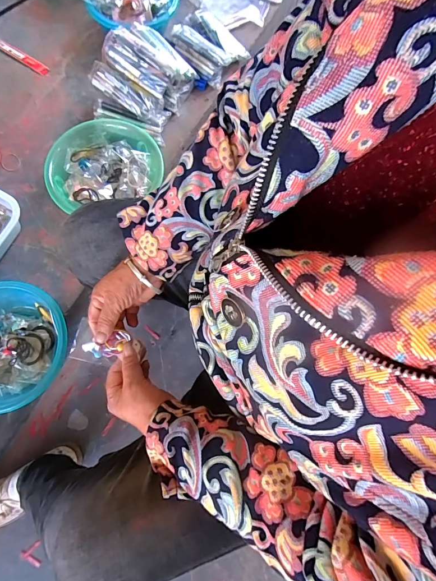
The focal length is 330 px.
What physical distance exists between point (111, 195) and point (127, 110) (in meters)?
0.23

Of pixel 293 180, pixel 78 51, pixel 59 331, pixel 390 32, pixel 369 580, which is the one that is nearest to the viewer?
pixel 390 32

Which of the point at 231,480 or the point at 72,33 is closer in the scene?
the point at 231,480

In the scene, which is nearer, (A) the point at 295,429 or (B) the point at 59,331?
(A) the point at 295,429

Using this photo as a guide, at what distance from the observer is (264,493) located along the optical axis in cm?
30.0

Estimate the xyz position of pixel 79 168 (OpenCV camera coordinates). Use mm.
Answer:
(-299, -258, 658)

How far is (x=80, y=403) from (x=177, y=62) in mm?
821

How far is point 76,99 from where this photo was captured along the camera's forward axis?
777mm

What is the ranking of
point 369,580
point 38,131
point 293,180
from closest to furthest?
point 293,180
point 369,580
point 38,131

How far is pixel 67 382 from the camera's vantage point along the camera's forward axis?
76.3 cm

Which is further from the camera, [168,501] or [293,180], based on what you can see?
[168,501]

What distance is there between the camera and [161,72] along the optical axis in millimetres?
704

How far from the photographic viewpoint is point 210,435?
34.6 cm

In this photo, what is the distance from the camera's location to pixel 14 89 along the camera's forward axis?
0.76 meters

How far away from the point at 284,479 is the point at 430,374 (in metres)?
0.22

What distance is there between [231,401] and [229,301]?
0.17 m

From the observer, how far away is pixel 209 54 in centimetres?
78.5

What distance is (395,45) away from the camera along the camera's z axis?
130 mm

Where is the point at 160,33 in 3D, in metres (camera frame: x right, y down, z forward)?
(-0.150, -0.628, 0.779)

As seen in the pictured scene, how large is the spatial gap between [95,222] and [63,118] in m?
0.51

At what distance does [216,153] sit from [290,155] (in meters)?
0.23

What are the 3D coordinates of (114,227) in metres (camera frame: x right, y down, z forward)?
(-0.148, -0.087, 0.437)

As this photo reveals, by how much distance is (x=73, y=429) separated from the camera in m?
0.73
